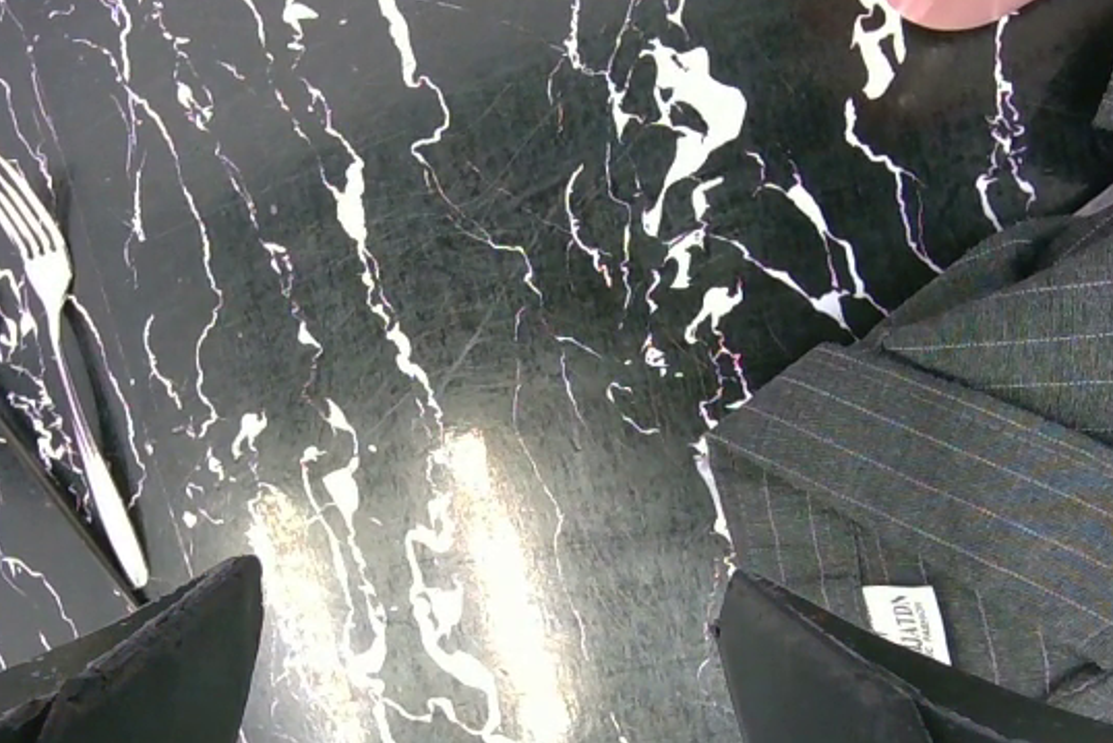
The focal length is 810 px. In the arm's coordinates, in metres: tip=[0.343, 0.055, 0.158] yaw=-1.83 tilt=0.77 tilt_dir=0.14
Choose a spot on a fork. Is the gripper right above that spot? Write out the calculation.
Fork: at (15, 205)
Spot straight below the gripper: (633, 465)
Gap right in the image ≈ -0.271 m
Gap up in the image ≈ 0.104 m
Image right, in the arm's axes = (cos(yaw), sin(yaw)) = (cos(-1.83), sin(-1.83)) = (-0.256, -0.967)
Image up, in the arm's axes = (-sin(yaw), cos(yaw)) = (0.967, -0.256)
Move = gap right * image right + gap up * image up = -0.271 * (-0.256, -0.967) + 0.104 * (0.967, -0.256) = (0.170, 0.235) m
Target = tip + move = (0.343, 0.055) + (0.170, 0.235) = (0.513, 0.290) m
Distance to move = sqrt(0.170^2 + 0.235^2) = 0.290 m
Lined up (within 0.02 m)? 0.290 >= 0.02, so no
